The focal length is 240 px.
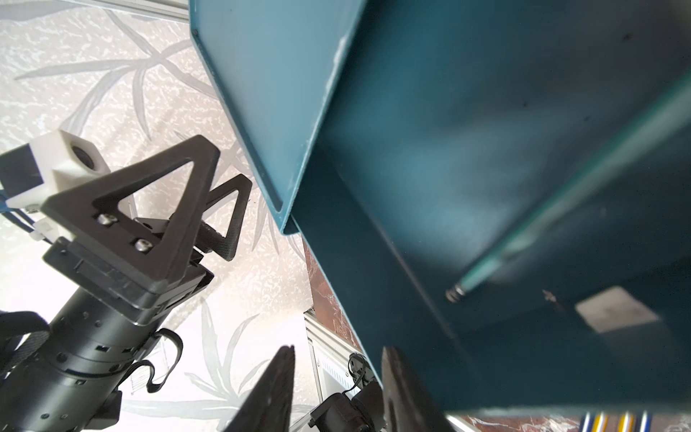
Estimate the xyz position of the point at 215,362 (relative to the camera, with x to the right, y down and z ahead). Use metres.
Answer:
(-0.299, 0.329, 0.591)

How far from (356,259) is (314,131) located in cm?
8.5

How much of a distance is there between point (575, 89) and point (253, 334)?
0.718 m

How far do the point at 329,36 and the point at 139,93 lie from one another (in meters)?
0.611

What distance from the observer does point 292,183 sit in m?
0.123

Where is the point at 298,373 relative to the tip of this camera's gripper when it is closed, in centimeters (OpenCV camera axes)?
(-11.8, 38.4, 63.0)

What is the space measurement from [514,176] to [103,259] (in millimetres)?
195

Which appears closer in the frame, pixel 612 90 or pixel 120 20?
pixel 612 90

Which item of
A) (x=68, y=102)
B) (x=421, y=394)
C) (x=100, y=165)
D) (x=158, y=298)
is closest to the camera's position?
(x=421, y=394)

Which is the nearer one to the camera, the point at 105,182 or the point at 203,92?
the point at 105,182

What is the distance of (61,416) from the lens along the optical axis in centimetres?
15.5

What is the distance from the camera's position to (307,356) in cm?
74.0

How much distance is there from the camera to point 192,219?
0.447ft

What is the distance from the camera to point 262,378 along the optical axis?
0.076 m

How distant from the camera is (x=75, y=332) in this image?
151 millimetres

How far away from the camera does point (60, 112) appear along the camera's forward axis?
0.435m

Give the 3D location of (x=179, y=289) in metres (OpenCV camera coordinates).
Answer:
(-0.097, 0.041, 0.148)

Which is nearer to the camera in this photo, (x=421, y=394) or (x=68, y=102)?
(x=421, y=394)

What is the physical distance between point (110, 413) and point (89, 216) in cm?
16.7

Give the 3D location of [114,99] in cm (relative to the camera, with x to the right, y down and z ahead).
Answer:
(-43.9, -21.7, 47.6)

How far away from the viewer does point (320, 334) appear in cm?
66.1

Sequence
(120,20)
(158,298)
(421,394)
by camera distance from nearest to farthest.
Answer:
(421,394)
(158,298)
(120,20)

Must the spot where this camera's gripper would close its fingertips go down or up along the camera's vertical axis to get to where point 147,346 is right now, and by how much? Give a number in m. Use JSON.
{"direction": "down", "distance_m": 0.038}

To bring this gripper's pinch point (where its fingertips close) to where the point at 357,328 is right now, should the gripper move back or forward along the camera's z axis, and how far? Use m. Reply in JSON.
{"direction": "forward", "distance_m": 0.035}

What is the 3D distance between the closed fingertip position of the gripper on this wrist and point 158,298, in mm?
100

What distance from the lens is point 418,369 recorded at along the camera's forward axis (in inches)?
5.11

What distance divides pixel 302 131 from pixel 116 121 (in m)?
0.583
